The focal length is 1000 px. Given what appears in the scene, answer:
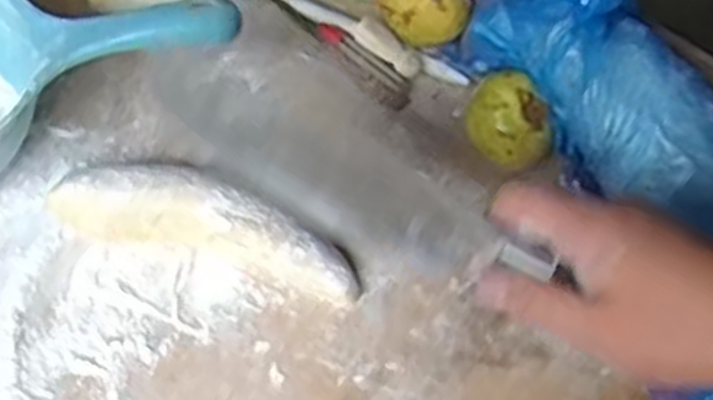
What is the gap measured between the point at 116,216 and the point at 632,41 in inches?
12.40

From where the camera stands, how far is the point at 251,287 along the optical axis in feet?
1.89

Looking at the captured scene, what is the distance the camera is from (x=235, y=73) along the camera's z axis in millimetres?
662

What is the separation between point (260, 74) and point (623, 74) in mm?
227

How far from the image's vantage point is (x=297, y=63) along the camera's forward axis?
2.202 feet

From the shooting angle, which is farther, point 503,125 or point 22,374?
point 503,125

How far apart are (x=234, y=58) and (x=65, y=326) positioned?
0.22m

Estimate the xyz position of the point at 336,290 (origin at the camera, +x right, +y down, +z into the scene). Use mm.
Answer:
(-12, 52, 570)

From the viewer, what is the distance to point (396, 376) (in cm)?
55.2

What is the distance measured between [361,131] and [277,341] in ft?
0.51

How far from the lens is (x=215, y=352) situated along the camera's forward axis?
55.3 centimetres

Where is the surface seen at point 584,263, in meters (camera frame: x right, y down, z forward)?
(0.090, 0.025, 0.406)

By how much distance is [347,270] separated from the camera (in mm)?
567

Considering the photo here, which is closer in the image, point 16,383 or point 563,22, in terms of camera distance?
point 16,383

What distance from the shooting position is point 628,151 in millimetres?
583

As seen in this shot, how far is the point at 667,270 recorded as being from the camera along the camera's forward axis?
1.275ft

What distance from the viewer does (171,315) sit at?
22.15 inches

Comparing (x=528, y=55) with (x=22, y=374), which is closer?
(x=22, y=374)

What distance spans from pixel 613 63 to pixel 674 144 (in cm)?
5.7

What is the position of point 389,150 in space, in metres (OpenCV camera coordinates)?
(0.020, -0.031, 0.638)

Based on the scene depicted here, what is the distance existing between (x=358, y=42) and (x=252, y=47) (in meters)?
0.07
